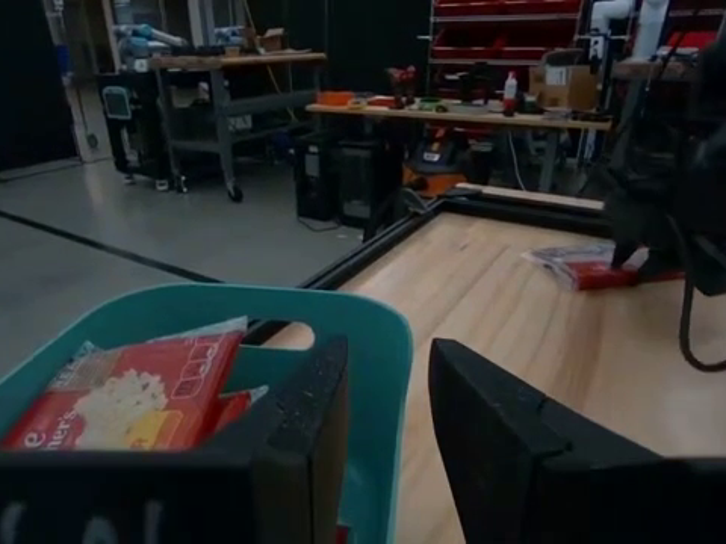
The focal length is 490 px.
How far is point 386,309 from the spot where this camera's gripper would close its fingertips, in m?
0.176

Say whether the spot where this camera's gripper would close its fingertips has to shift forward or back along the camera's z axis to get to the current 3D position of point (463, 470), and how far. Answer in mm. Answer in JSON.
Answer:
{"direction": "back", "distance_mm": 27}

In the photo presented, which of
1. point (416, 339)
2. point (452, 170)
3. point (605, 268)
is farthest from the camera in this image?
point (452, 170)

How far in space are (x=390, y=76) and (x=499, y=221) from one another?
2484 mm

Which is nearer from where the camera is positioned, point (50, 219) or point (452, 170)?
point (452, 170)

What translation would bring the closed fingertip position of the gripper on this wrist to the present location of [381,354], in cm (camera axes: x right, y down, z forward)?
(0.3, 2.8, 17.5)

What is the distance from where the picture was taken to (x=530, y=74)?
2.776 m

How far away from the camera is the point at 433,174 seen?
276.0 cm

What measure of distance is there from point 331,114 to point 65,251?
1840mm

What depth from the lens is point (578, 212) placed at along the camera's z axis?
75.2cm

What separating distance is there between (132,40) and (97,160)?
1.732 metres

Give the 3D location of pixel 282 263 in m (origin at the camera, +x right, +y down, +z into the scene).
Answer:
(-0.443, -0.045, 2.668)

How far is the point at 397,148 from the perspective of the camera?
3074 millimetres

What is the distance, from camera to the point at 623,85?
230.7cm

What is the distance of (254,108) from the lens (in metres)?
3.676

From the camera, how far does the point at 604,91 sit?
2401mm

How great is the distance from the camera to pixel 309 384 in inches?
3.08

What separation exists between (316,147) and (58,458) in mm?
3196

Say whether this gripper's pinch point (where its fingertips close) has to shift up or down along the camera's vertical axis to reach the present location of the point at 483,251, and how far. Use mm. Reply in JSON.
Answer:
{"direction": "up", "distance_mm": 47}

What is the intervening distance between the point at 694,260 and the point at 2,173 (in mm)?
5406

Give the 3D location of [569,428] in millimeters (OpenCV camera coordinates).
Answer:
(27, 21, 65)

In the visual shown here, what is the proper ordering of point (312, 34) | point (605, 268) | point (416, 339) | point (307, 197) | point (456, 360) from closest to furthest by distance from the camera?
point (456, 360) < point (416, 339) < point (605, 268) < point (307, 197) < point (312, 34)

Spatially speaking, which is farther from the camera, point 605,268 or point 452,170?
point 452,170

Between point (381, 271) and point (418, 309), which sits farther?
point (381, 271)

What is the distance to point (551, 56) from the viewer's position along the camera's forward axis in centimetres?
259.3

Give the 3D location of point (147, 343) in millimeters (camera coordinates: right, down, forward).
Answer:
(-109, 36, 245)

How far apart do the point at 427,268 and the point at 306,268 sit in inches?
79.92
